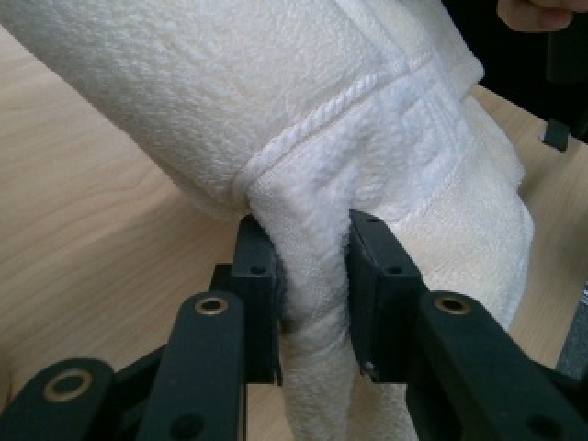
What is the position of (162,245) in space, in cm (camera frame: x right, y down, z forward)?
(-7.5, 1.4, 22.4)

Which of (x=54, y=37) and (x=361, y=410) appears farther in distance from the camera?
(x=361, y=410)

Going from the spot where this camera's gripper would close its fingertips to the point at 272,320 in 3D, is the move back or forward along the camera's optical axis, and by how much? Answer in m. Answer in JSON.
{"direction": "back", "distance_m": 0.035}

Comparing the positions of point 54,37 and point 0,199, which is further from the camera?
point 0,199

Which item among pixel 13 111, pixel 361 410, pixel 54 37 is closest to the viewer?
pixel 54 37

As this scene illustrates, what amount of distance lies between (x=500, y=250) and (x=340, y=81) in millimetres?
75

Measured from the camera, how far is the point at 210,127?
0.081m

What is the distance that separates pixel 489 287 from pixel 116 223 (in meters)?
0.194

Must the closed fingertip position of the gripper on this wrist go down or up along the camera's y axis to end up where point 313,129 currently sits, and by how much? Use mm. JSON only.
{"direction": "up", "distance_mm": 28}

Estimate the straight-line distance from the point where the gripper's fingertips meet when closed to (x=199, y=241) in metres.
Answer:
0.131

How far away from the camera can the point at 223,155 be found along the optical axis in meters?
0.085

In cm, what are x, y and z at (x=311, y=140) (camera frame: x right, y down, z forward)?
(0.4, -1.8, 8.9)

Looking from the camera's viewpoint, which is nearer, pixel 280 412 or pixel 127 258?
pixel 280 412

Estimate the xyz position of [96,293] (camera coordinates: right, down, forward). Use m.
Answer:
(-0.101, 0.037, 0.198)

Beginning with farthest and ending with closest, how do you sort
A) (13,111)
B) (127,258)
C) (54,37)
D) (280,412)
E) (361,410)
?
(13,111) → (127,258) → (280,412) → (361,410) → (54,37)

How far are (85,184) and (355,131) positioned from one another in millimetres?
202

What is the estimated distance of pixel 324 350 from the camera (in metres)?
0.091

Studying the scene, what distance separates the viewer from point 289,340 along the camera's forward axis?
92mm

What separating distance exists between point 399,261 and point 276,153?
34 millimetres

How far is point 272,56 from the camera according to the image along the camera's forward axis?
84 mm

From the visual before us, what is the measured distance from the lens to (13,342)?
17.5 cm

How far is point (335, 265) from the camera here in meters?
0.092

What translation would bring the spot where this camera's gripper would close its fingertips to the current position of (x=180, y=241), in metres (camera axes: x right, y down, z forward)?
(-0.068, 0.005, 0.114)

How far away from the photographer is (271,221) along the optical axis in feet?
0.292

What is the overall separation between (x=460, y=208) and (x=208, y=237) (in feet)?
0.487

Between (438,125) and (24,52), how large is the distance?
0.328 meters

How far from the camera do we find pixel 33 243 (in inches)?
8.13
